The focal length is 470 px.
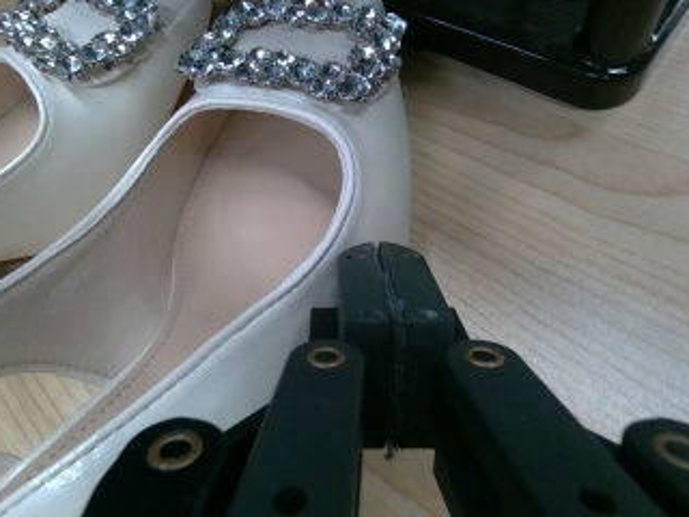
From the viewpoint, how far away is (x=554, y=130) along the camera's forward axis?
14.0 cm

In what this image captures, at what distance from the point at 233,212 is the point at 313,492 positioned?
12.2 cm

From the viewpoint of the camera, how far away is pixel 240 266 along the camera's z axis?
0.147 m

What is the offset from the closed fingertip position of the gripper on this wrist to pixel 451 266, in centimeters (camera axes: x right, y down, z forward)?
(2.3, -0.4, 2.2)

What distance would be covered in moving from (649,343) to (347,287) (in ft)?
0.265

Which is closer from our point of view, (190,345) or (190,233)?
(190,345)

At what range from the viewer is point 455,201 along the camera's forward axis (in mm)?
141

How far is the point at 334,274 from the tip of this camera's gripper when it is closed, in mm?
13

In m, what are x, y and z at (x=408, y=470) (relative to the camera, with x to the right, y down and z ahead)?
(0.016, 0.053, 0.118)

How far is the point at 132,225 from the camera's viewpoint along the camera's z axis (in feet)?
0.433

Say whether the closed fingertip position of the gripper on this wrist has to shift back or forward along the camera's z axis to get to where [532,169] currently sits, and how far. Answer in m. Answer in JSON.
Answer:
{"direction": "forward", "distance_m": 0.026}

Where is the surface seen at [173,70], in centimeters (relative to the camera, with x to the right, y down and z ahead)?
(-5.9, -6.5, 15.9)

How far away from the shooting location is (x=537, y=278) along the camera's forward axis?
0.127 meters

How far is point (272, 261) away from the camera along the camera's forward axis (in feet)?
0.468

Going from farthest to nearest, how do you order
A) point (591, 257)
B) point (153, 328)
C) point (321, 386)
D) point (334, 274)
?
point (153, 328) > point (591, 257) > point (334, 274) > point (321, 386)

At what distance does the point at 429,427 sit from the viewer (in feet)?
0.258

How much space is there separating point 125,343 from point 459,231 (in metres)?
0.106

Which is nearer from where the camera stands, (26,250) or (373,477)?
(373,477)

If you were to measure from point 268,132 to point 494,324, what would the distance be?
0.318 ft

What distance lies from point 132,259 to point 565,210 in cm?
12.5

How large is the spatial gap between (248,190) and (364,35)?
63 millimetres

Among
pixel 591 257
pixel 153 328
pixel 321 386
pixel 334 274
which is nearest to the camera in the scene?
pixel 321 386

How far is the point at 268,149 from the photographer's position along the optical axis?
0.161m

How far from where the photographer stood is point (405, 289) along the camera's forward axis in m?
0.086

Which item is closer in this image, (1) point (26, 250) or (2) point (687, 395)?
(2) point (687, 395)

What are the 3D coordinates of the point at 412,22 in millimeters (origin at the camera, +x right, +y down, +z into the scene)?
(23, -79, 156)

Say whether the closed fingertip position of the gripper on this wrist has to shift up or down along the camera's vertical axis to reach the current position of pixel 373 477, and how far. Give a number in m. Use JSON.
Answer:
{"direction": "down", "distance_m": 0.050}
